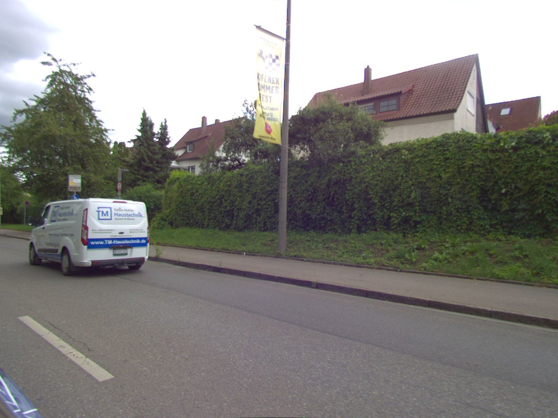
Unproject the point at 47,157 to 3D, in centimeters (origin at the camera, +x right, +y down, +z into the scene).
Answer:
(-1767, -381, 2655)

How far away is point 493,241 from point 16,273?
12441 millimetres

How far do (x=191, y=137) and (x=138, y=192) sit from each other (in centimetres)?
1829

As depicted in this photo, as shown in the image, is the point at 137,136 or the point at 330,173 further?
the point at 137,136

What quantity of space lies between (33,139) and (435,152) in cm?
2822

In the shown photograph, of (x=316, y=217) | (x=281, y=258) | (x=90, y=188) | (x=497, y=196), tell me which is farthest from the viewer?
(x=90, y=188)

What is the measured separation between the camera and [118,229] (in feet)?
26.2

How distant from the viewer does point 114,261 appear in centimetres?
793

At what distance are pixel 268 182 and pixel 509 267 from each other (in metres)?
9.41

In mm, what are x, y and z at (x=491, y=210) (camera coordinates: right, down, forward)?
(6002, 29, 9845)

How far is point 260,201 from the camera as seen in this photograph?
49.9 feet

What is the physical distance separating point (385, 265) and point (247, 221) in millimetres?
7747

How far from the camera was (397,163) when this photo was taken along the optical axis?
11.3 m

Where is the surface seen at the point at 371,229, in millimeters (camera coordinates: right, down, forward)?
(3196, 669, 11989)

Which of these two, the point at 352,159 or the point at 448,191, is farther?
the point at 352,159

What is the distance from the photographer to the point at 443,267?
28.2ft

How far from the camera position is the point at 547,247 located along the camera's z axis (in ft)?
27.2

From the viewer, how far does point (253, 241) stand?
45.3 ft

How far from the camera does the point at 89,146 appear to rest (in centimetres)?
3088

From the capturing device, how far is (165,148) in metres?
30.1

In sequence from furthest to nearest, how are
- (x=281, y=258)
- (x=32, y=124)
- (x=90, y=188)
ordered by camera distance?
1. (x=90, y=188)
2. (x=32, y=124)
3. (x=281, y=258)

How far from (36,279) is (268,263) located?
585 centimetres

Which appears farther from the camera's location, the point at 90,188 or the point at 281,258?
the point at 90,188
